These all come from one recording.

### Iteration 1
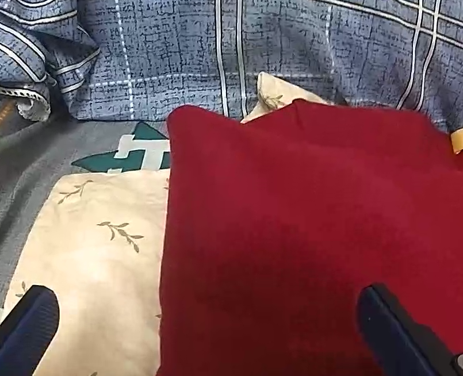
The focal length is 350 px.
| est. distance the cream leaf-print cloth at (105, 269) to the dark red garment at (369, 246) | 0.11 m |
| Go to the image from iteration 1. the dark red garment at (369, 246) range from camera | 0.12 m |
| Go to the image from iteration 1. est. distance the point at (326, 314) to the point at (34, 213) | 0.17 m |

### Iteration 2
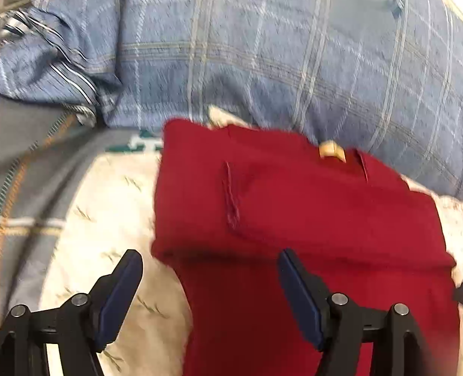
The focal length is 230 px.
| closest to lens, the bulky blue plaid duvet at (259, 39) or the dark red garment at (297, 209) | the dark red garment |
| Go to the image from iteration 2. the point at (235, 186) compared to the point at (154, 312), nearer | the point at (154, 312) |
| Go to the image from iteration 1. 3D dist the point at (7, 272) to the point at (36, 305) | 0.09 m |
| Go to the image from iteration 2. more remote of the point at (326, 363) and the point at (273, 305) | the point at (273, 305) |
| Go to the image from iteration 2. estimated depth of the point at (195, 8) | 0.22 m |
